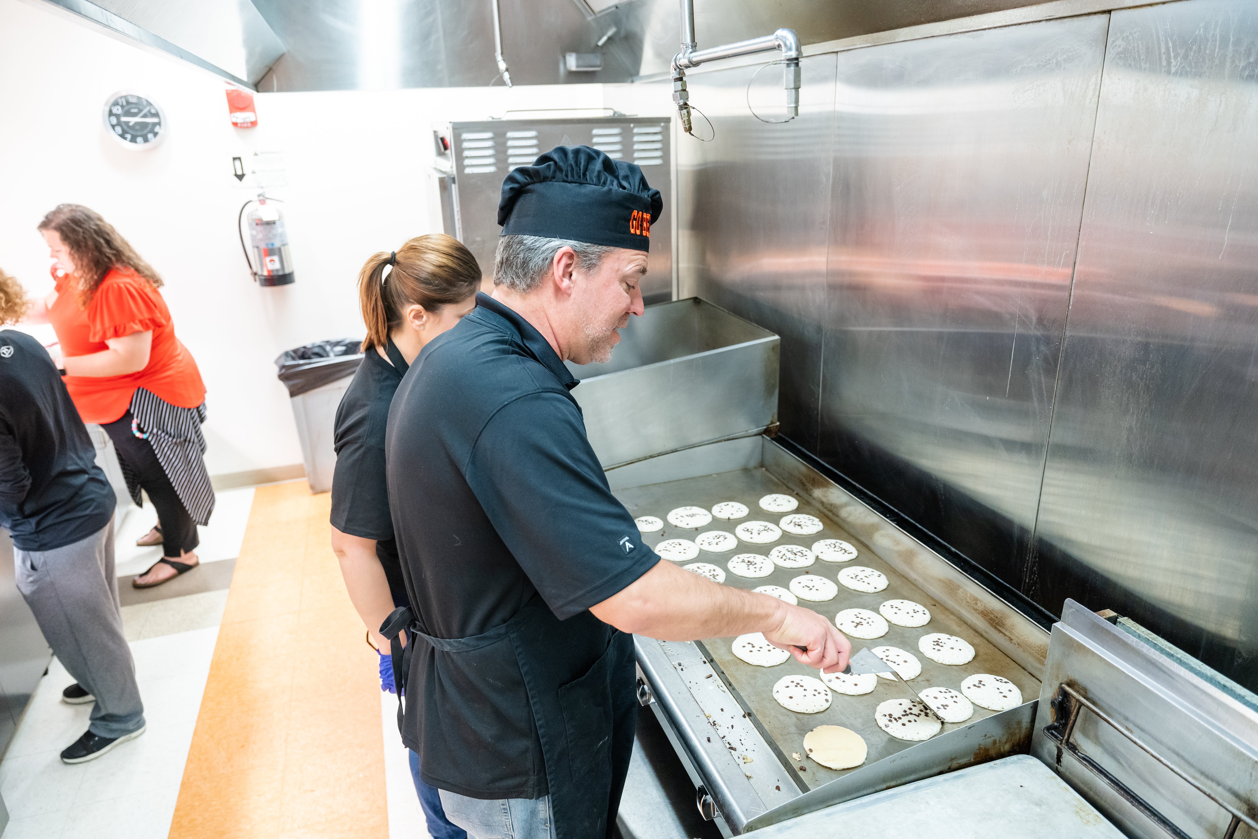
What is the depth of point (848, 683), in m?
1.658
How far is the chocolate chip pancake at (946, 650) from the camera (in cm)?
171.6
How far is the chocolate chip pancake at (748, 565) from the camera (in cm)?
208.2
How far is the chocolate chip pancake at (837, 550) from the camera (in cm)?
212.9
